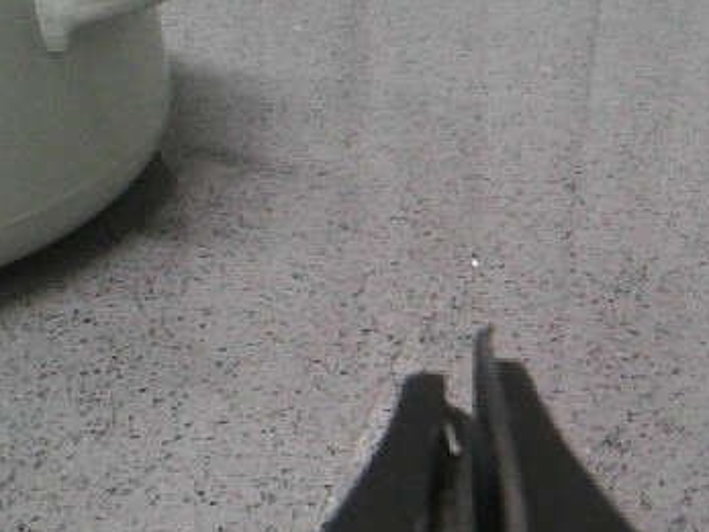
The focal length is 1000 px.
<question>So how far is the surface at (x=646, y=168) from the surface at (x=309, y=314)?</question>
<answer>About 19.7 centimetres, straight-line.</answer>
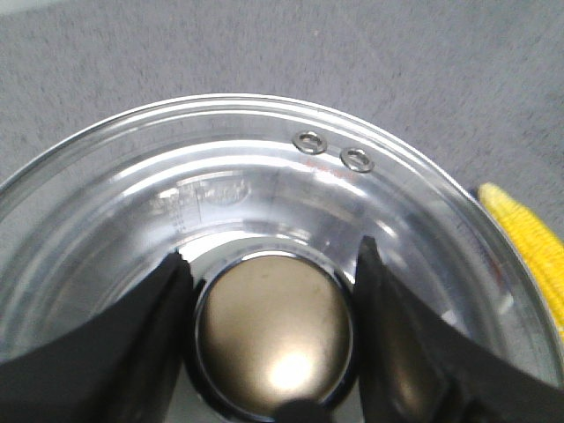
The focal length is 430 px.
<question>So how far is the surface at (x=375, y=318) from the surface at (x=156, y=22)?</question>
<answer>About 45.8 centimetres, straight-line.</answer>
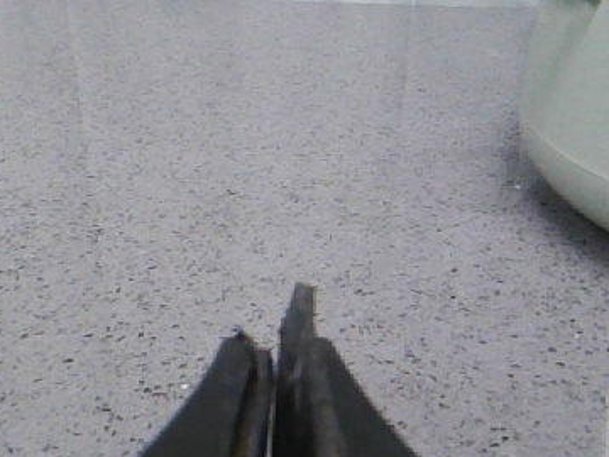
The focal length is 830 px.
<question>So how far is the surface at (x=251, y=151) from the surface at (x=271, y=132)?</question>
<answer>About 3.1 centimetres, straight-line.</answer>
